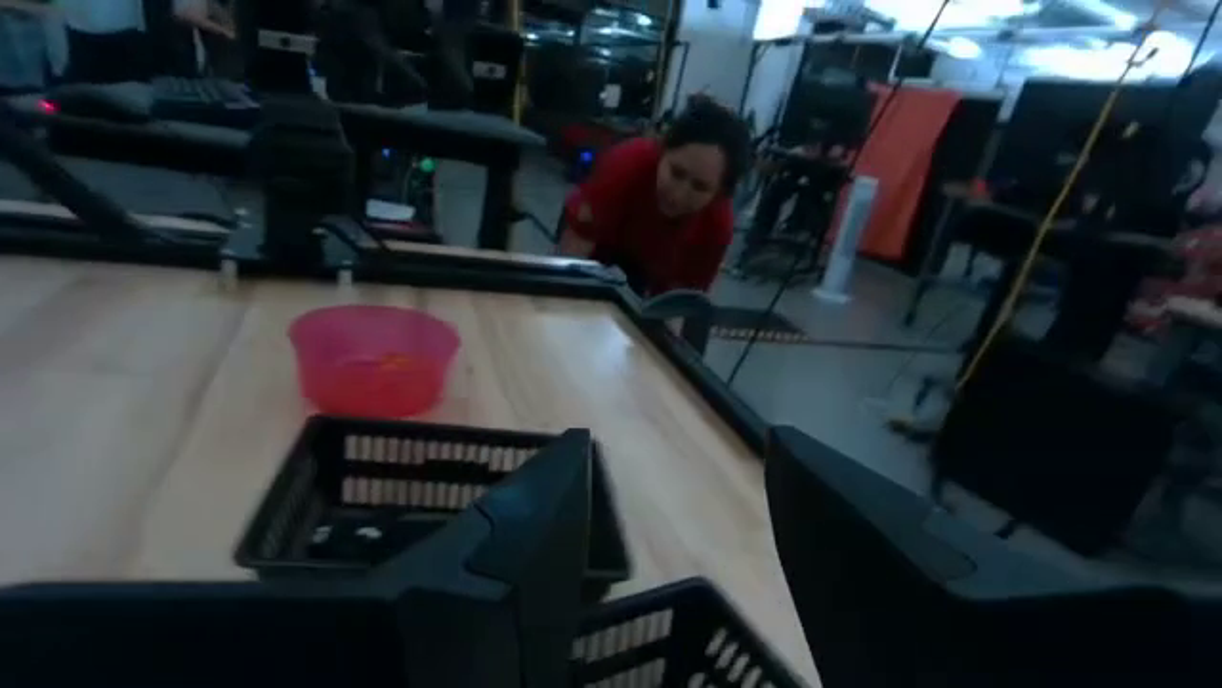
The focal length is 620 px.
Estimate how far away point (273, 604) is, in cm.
3.5
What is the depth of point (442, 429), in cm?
34.1
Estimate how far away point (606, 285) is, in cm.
77.6
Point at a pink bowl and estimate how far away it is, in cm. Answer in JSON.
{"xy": [379, 344], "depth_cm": 48.4}
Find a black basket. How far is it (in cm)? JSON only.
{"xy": [371, 471], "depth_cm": 33.4}
